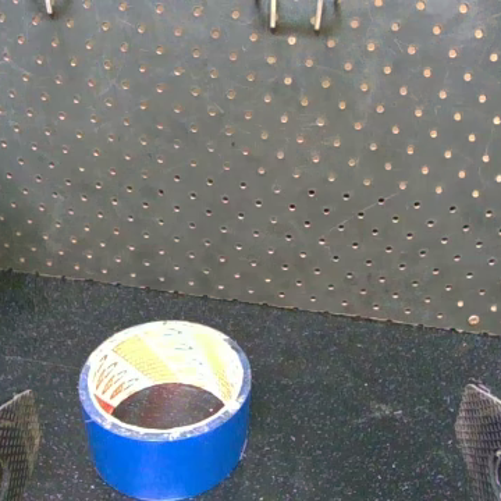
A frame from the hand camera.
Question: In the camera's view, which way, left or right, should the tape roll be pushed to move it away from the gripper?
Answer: left

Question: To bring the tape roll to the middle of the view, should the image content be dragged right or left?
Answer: right

